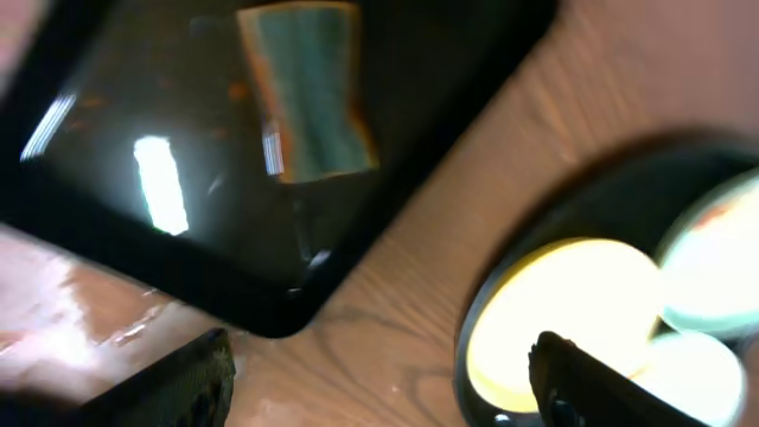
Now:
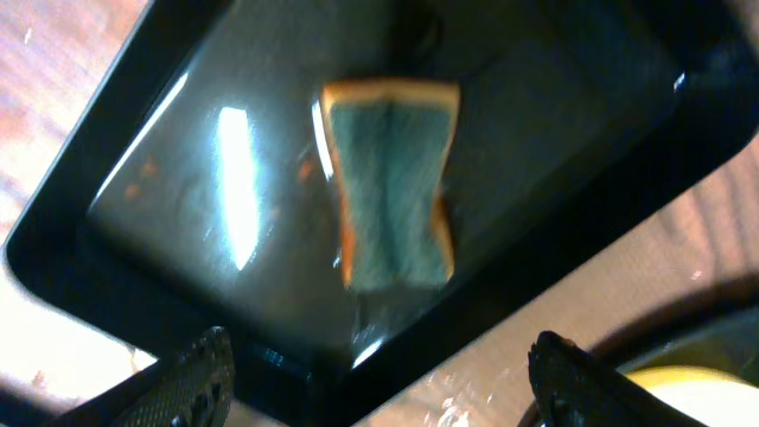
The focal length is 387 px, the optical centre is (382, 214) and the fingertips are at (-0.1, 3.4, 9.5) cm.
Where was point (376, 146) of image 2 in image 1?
[290, 49]
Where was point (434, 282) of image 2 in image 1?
[360, 167]
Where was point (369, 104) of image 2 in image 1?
[277, 13]
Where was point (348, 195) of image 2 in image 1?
[274, 97]
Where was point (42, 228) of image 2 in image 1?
out of view
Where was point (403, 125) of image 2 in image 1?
[310, 27]
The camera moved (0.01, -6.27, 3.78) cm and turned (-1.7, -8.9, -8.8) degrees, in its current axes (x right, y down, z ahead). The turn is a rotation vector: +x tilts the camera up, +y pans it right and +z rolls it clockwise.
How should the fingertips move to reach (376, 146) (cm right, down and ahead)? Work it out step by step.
In image 1: (290, 49)
Lens distortion: small
Without the rotation = (290, 49) rotated by (1.7, 8.9, 8.8) degrees = (377, 31)
Parallax in y = 31 - 146 = -115 px
Pixels from centre = 31 - 214 = -183 px
Depth = (focal length * move down - pixels from centre * move ahead) / parallax = (387 * (-6.27) - (-183) * 3.78) / (-115) = (-2426.49 - (-691.74)) / (-115) = -1734.75 / (-115) = 15.1 cm
Right of the camera = (x - centre x) * depth / focal length = (376 - 382) * 15.1 / 387 = -0.2 cm
Down from the camera = (y - centre y) * depth / focal length = (146 - 214) * 15.1 / 387 = -2.7 cm
Offset = (right, down, depth) - fingertips = (-0.2, -2.7, 15.1) - (-0.1, 3.4, 9.5) = (-0.1, -6.1, 5.6) cm
Would closing now pinch that exact spot? no
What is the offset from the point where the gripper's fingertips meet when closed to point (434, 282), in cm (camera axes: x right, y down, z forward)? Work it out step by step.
In image 1: (360, 167)
Lens distortion: small
Without the rotation = (360, 167) rotated by (1.7, 8.9, 8.8) degrees = (428, 157)
Parallax in y = 157 - 282 = -125 px
Pixels from centre = 157 - 214 = -57 px
Depth = (focal length * move down - pixels from centre * move ahead) / parallax = (387 * (-6.27) - (-57) * 3.78) / (-125) = (-2426.49 - (-215.46)) / (-125) = -2211.03 / (-125) = 17.7 cm
Right of the camera = (x - centre x) * depth / focal length = (434 - 382) * 17.7 / 387 = 2.4 cm
Down from the camera = (y - centre y) * depth / focal length = (282 - 214) * 17.7 / 387 = 3.1 cm
Offset = (right, down, depth) - fingertips = (2.4, 3.1, 17.7) - (-0.1, 3.4, 9.5) = (2.5, -0.3, 8.2) cm
Would closing now pinch that exact spot? no
